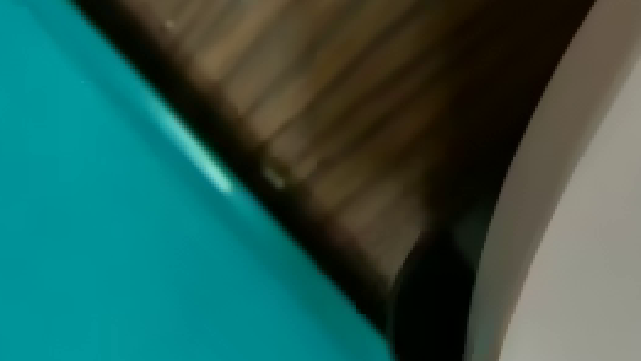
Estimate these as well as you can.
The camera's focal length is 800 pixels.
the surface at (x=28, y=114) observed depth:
187 millimeters.
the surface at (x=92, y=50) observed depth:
178 millimeters.
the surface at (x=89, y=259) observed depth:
199 millimeters.
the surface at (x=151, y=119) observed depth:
182 millimeters.
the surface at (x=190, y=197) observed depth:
188 millimeters.
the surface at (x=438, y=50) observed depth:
166 millimeters.
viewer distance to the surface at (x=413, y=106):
172 millimeters.
